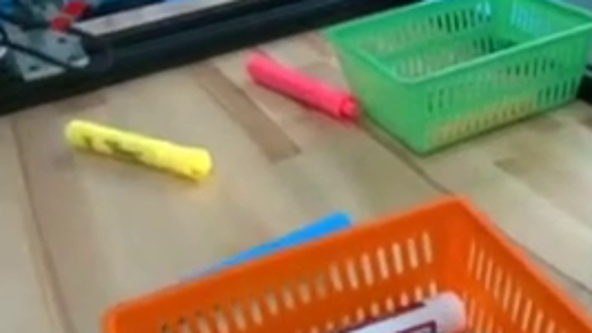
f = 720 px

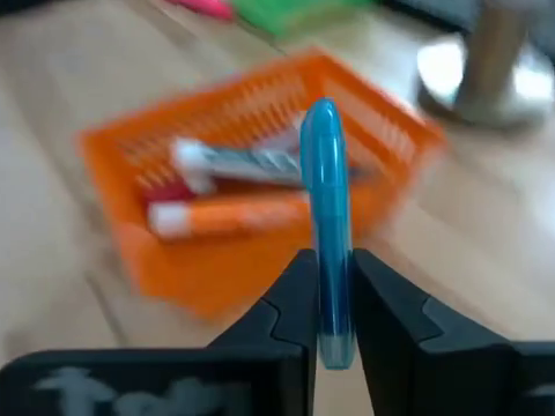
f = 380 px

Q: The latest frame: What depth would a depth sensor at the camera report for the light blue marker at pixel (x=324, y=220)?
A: Estimated at 12 centimetres.
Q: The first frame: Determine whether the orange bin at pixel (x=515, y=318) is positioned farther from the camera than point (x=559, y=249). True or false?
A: false
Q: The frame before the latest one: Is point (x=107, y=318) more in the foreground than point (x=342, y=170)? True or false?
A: true
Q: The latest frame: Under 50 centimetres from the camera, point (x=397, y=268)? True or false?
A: true
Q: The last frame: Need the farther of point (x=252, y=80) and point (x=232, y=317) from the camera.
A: Point (x=252, y=80) is deeper.
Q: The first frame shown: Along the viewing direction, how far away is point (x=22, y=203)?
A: The depth is 48 centimetres.
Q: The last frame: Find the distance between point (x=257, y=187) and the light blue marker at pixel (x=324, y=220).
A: About 12 centimetres apart.
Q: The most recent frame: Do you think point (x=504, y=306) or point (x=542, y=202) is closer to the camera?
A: That's point (x=504, y=306).
